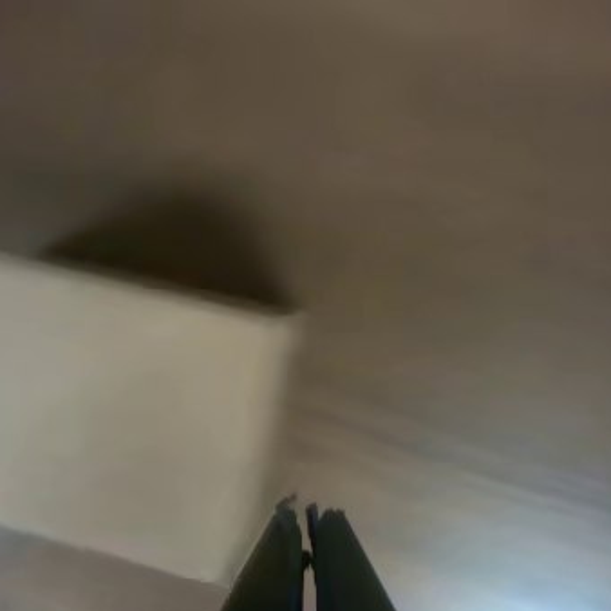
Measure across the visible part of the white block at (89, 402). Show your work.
True size ≈ 13.4 cm
Edges: (60, 540), (116, 280)
Size in pixels = √((116 − 60)² + (540 − 280)²) = 266 px
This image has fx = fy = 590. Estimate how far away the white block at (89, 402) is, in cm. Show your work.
Depth = focal length × true size / size in pixels = 590 × 13.4 / 266 = 29.7 cm
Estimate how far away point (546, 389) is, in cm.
36.5
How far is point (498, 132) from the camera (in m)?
0.36
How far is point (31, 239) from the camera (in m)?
0.40
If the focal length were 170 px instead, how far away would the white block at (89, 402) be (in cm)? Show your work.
Depth = focal length × true size / size in pixels = 170 × 13.4 / 266 = 8.6 cm
